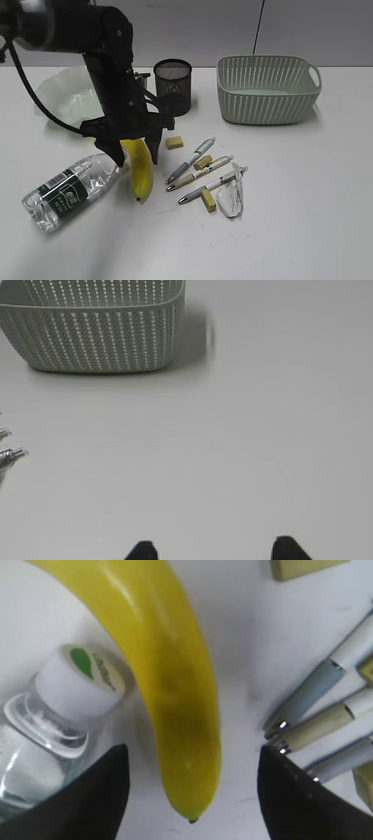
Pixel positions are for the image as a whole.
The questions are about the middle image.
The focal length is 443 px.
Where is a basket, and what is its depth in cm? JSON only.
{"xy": [88, 326], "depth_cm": 45.3}
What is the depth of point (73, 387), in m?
0.501
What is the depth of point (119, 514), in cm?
39.7
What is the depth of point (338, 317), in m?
0.580
